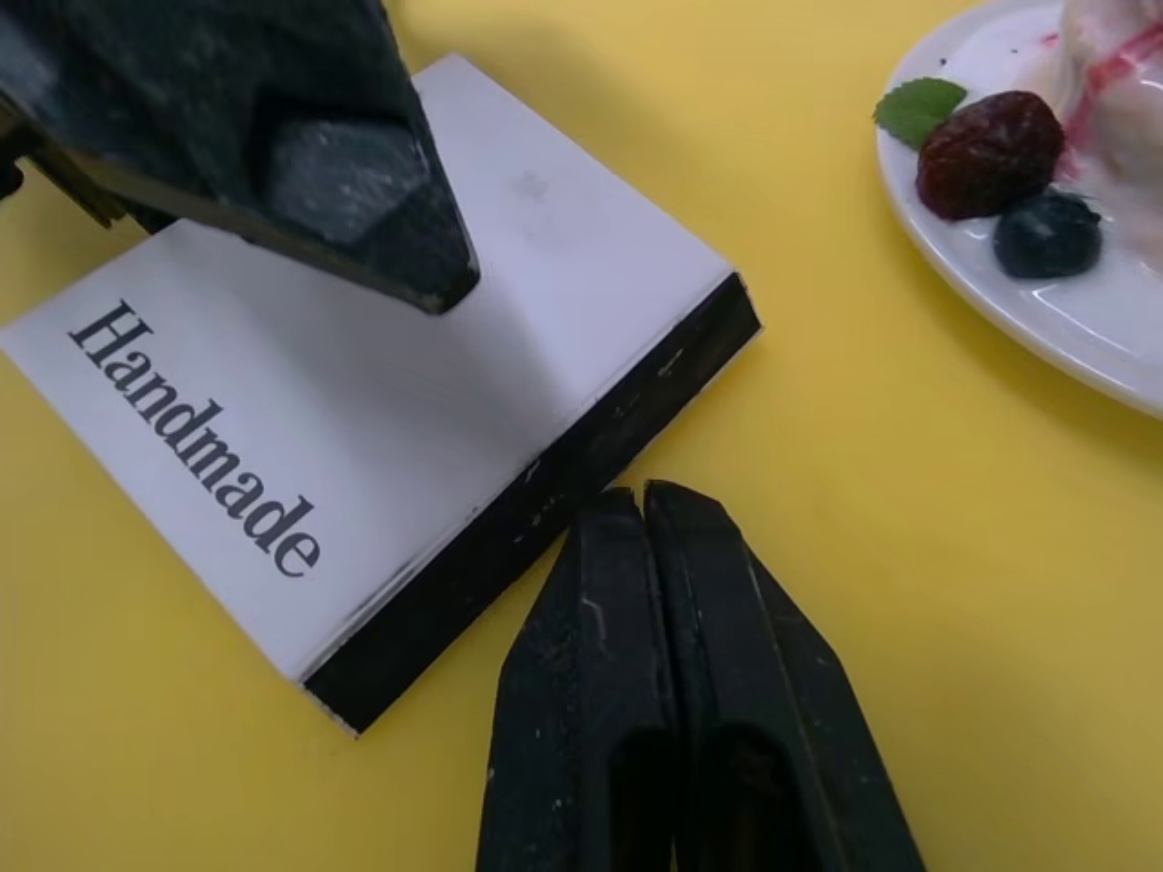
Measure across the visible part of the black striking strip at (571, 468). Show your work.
Real size ≈ 7.9 cm
Edge pixels: (331, 709), (746, 295)
Apparent size = √((746 − 331)² + (709 − 295)²) = 586 px
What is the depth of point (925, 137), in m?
0.117
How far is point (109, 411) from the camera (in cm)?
9.5
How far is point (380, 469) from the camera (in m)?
0.092
